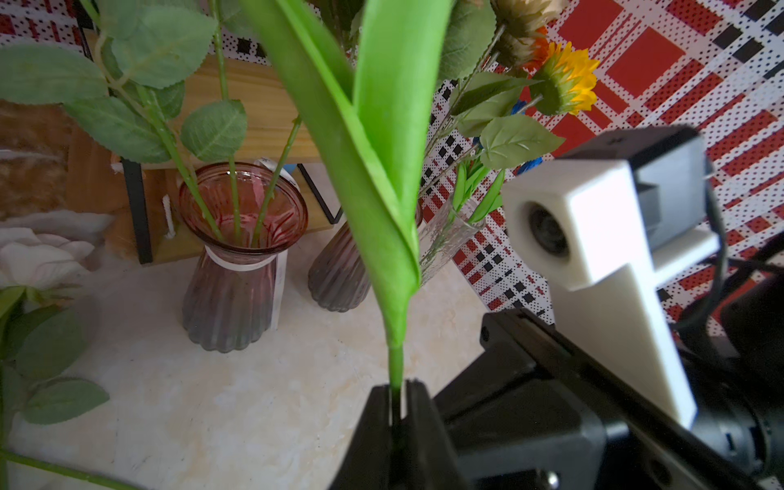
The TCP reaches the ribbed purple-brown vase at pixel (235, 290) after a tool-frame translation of 158mm left, 74mm down and 159mm forward.
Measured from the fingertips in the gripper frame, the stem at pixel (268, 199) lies 126mm left, 1mm up and 196mm forward.
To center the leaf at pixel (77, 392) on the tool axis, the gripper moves 315mm left and 158mm down.
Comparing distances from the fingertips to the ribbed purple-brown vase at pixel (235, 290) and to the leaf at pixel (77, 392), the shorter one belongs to the ribbed purple-brown vase.
